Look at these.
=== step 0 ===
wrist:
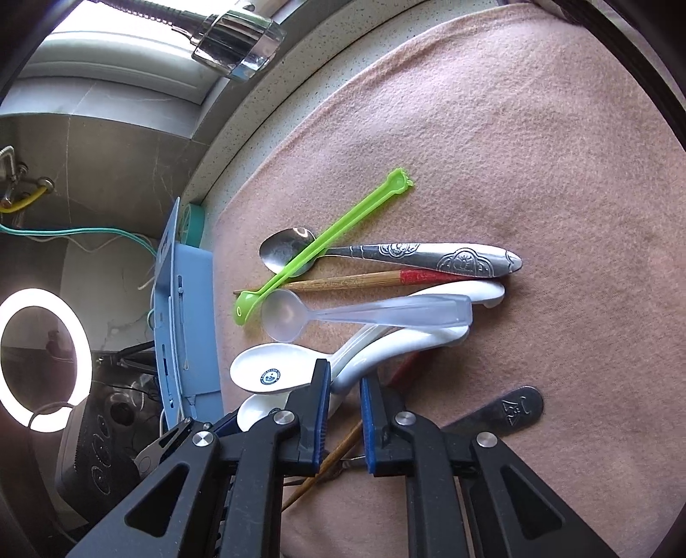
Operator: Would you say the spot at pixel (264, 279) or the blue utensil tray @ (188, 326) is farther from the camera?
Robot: the blue utensil tray @ (188, 326)
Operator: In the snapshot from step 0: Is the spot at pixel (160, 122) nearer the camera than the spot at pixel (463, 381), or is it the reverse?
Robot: the spot at pixel (463, 381)
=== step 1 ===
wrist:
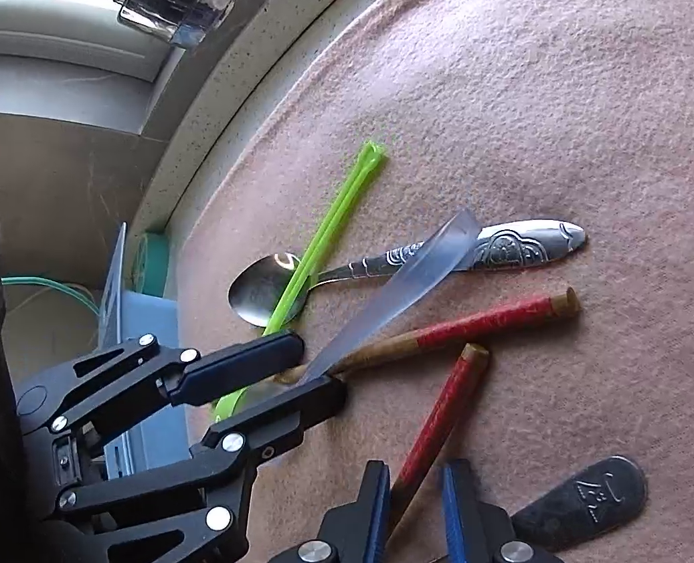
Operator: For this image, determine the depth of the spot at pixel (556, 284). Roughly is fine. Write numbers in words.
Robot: nine centimetres
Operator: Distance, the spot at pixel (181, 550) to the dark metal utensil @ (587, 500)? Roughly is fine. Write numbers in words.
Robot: ten centimetres
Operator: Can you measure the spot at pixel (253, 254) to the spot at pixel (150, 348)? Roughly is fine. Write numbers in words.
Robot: eight centimetres
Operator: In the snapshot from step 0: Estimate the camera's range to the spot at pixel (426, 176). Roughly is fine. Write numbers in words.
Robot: eleven centimetres
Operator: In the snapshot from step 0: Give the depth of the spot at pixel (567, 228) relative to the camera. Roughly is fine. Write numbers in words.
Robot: seven centimetres
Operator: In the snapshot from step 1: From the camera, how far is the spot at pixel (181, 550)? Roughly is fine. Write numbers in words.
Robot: eight centimetres
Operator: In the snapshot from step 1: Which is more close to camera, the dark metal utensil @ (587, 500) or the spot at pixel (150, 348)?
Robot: the dark metal utensil @ (587, 500)
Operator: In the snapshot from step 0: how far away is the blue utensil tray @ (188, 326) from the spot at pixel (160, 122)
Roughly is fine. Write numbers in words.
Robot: thirty-four centimetres
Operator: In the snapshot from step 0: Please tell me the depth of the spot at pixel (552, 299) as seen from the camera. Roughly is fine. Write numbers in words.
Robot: eight centimetres
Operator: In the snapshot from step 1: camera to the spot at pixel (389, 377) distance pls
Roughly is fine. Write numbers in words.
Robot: thirteen centimetres
